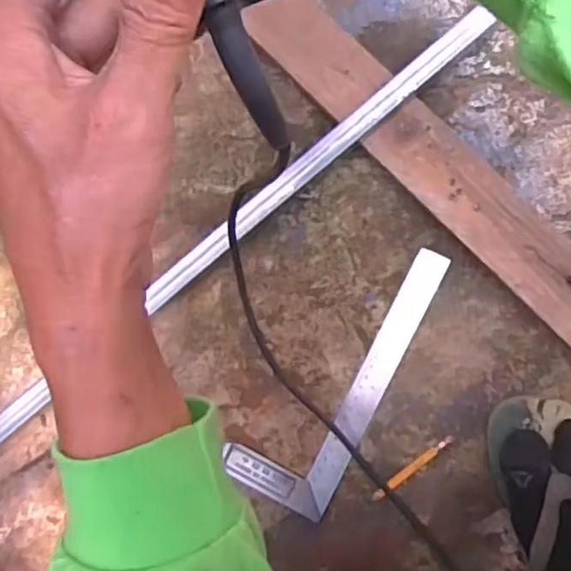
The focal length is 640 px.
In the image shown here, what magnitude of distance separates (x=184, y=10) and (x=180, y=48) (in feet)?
0.035

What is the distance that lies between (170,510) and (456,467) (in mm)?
358

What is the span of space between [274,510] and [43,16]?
45.0cm

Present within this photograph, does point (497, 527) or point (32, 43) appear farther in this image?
point (497, 527)

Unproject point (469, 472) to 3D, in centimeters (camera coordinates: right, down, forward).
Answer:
(15.5, 15.8, 53.5)

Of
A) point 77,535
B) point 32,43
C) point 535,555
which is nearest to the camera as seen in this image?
point 32,43

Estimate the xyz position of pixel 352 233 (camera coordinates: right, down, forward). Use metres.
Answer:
(0.059, -0.046, 0.560)

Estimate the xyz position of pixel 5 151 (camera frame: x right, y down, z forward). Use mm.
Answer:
(-87, -42, 203)

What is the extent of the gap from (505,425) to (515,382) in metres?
0.039

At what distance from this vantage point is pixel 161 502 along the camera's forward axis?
0.239 metres

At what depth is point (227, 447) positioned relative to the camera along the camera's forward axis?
558 millimetres

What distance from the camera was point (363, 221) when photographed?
560 mm

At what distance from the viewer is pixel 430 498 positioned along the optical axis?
538mm

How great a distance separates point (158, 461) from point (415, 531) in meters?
0.369

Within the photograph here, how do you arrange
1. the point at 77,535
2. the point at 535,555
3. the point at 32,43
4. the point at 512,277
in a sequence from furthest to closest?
1. the point at 512,277
2. the point at 535,555
3. the point at 77,535
4. the point at 32,43

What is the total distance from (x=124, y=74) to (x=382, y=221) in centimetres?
39.1

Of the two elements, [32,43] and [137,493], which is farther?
[137,493]

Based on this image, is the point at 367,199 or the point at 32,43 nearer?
the point at 32,43

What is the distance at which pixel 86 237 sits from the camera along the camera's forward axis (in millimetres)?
199

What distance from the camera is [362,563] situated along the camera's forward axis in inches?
21.14

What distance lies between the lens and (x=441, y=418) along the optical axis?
0.541 m

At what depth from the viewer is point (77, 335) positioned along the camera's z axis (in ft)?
0.681

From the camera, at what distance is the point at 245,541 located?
25.6cm
